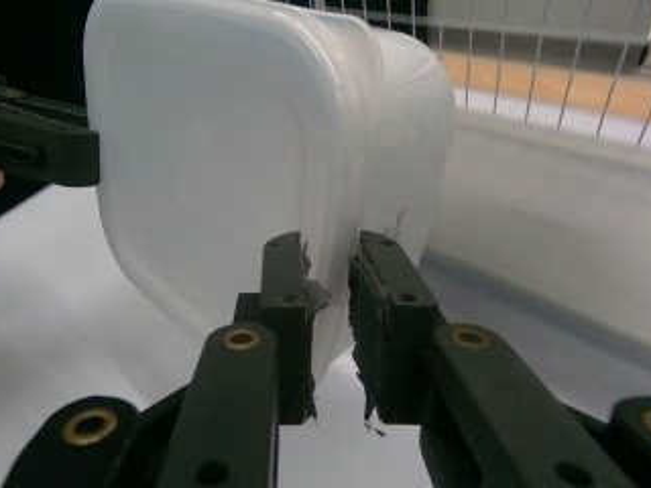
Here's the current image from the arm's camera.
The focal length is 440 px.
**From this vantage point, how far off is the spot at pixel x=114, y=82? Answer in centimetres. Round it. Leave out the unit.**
16

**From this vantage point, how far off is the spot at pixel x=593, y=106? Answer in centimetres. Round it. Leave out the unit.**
38

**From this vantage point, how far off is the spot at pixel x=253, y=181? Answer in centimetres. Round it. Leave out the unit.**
14

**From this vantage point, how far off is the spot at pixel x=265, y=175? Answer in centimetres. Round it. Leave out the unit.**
13

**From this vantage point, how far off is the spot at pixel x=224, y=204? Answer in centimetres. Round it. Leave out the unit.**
16

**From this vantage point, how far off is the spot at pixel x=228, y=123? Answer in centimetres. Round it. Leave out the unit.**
13

